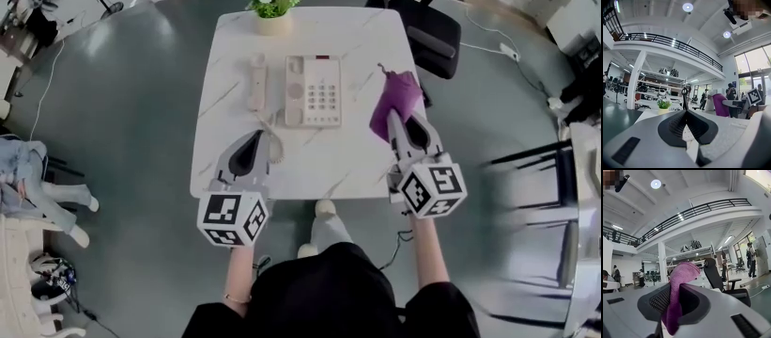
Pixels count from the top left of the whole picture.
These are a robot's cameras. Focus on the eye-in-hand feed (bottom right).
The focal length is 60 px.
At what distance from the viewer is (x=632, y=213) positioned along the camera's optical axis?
2.49 meters

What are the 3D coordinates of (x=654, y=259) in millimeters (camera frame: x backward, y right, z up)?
(-4672, -3076, -471)

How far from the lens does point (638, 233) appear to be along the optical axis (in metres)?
3.98

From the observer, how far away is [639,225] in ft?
11.33

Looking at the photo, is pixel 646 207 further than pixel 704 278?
Yes

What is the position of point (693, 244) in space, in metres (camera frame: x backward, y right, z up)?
(-2.018, 0.250, 0.352)

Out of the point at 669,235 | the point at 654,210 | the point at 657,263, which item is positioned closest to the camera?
the point at 669,235

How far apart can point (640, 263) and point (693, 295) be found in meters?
5.46

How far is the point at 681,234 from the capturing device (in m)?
2.22

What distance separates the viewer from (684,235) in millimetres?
2810

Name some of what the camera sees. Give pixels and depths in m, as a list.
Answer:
- cloth (677, 291): 0.087 m

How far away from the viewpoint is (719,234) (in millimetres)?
3178

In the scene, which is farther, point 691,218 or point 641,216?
point 641,216

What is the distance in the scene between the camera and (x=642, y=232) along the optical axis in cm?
408.1

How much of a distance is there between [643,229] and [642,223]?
60.0cm

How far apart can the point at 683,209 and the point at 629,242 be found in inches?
180.55

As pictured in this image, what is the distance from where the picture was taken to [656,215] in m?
3.12

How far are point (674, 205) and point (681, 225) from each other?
2310 mm
